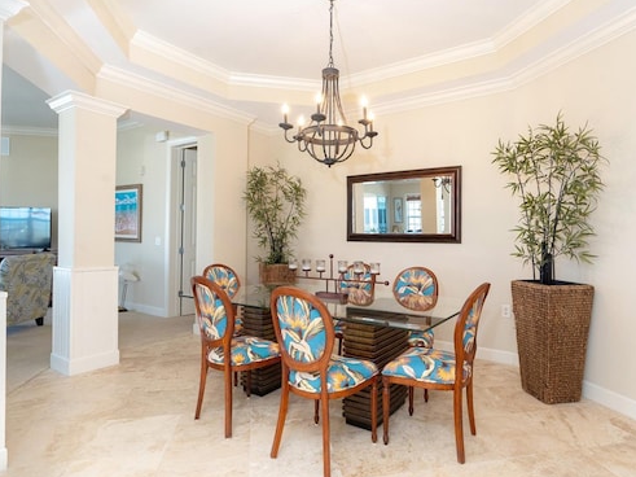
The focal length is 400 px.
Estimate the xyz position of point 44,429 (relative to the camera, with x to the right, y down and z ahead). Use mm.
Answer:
(-1586, 1115, 2410)

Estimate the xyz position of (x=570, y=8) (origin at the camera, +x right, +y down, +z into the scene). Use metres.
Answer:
(1.72, -1.56, 2.61)

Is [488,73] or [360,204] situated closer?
[488,73]

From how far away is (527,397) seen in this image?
9.00 feet

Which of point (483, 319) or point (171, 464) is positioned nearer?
point (171, 464)

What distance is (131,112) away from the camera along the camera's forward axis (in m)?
3.82

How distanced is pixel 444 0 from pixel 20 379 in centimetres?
429

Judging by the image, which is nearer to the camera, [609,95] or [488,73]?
[609,95]

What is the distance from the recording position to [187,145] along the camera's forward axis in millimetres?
5529

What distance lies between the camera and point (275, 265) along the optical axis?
4562 mm

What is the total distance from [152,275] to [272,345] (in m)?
3.94

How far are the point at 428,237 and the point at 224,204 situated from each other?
2.35 meters

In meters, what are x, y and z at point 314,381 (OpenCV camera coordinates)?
(-0.01, 0.71, 1.96)

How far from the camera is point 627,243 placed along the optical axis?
246 centimetres

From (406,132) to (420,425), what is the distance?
289 centimetres

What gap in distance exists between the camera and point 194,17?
10.2 ft

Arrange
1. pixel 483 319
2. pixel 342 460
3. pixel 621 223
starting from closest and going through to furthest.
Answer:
pixel 342 460 < pixel 621 223 < pixel 483 319

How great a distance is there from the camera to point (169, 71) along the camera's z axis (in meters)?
3.71

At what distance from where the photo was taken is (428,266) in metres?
4.00

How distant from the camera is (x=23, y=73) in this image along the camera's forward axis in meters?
3.03

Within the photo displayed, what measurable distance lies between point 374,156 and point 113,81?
102 inches

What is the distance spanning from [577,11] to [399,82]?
1.63 meters

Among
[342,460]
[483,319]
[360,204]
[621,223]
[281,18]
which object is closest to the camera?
[342,460]
